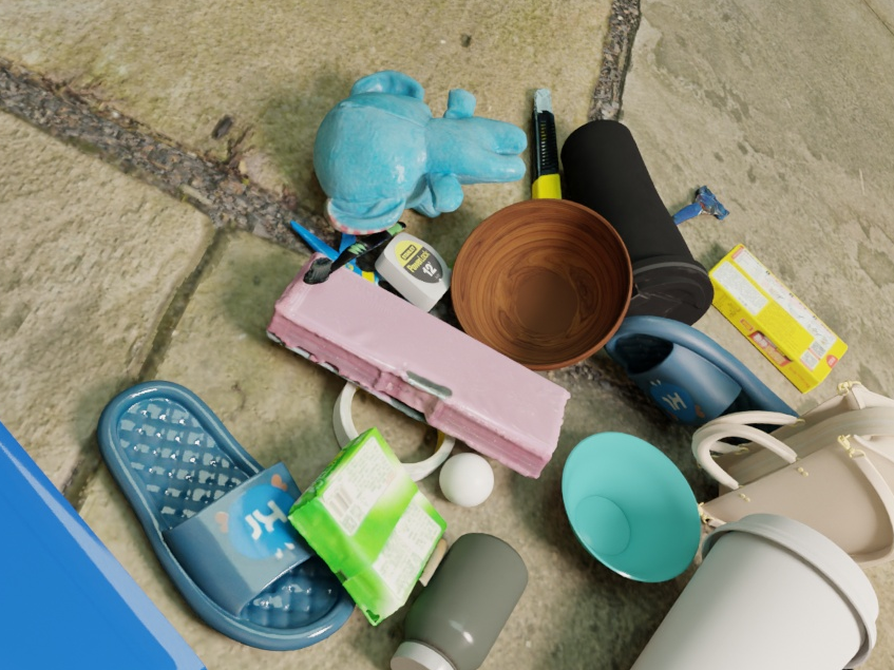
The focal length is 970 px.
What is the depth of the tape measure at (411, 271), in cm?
81.0
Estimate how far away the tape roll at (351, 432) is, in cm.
73.2
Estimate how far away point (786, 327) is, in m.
0.95
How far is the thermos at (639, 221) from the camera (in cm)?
89.6
